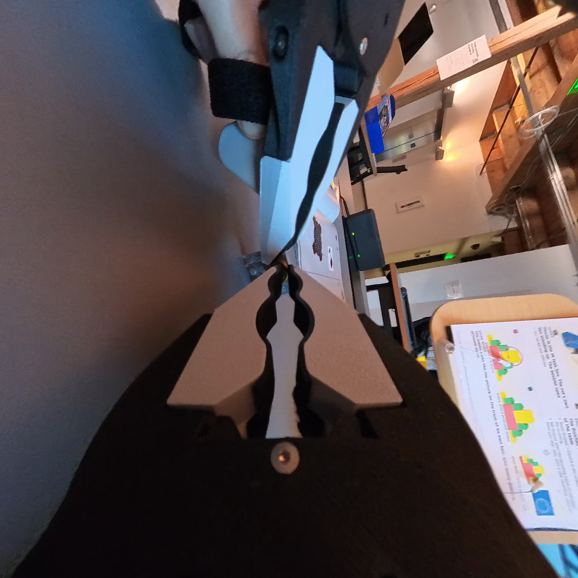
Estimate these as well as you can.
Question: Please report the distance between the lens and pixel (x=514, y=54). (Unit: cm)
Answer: About 249.7 centimeters from the camera.

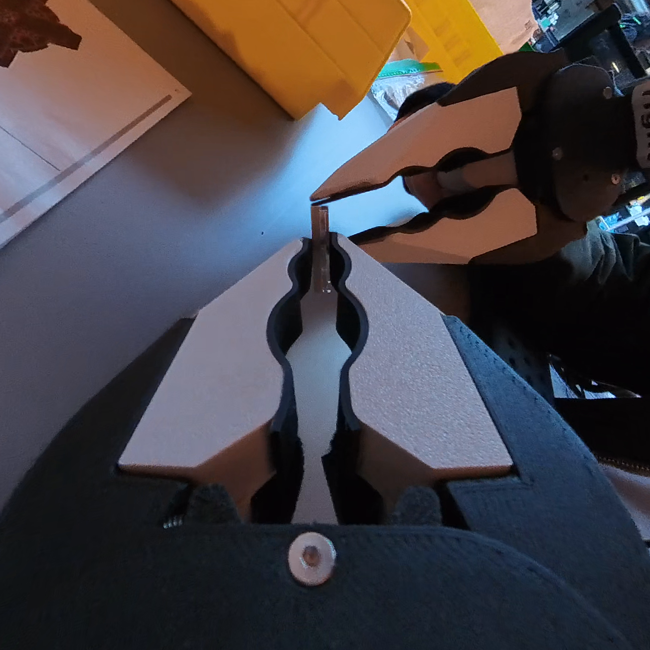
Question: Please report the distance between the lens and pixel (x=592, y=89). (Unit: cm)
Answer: About 17.5 centimeters from the camera.

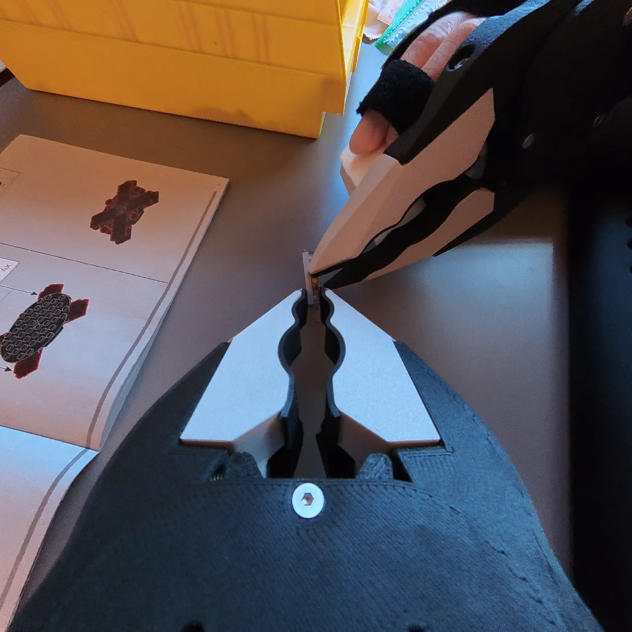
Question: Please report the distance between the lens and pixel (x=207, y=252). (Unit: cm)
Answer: About 18.6 centimeters from the camera.

